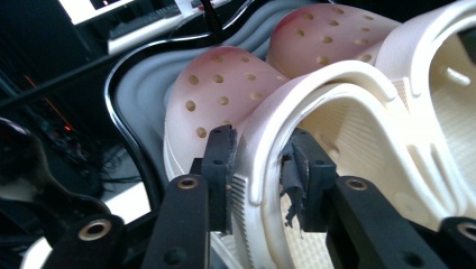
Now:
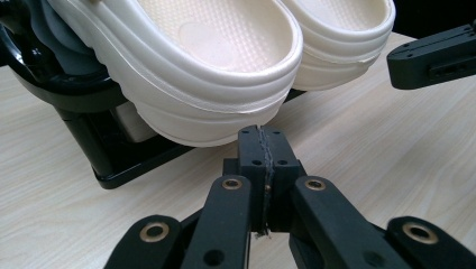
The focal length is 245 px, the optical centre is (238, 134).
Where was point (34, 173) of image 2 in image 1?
out of view
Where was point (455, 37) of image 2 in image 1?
moved
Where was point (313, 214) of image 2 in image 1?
on the gripper
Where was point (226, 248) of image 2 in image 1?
on the gripper
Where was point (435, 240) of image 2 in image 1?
on the gripper
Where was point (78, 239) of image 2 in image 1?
out of view
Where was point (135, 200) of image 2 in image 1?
out of view
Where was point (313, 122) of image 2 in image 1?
out of view
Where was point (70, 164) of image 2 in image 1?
out of view
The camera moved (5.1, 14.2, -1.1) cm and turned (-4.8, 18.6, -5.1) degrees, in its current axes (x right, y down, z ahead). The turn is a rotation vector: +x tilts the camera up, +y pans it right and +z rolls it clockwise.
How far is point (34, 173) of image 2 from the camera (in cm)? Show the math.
Same point in image 1: out of view, so can't triangulate
Depth by eye: about 23.2 cm
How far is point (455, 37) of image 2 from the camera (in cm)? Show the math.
Same point in image 1: it moved, so can't triangulate
Depth by eye: about 13.6 cm
